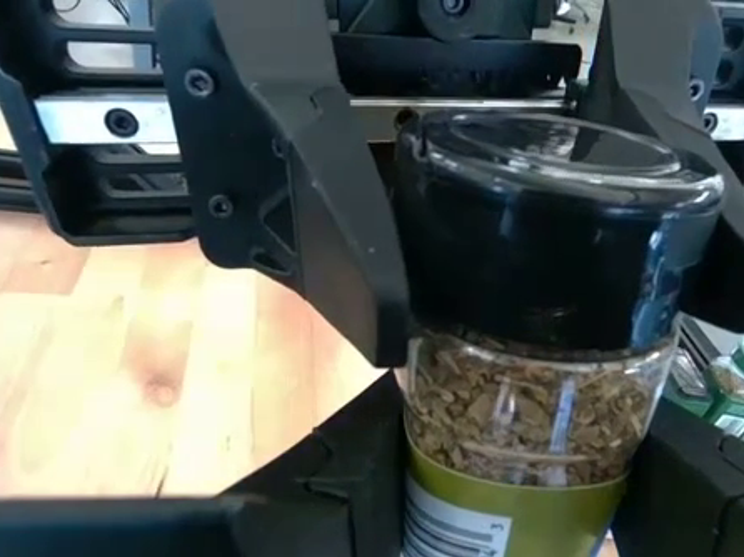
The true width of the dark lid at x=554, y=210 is 0.04 m.
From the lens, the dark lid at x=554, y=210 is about 0.06 m away.
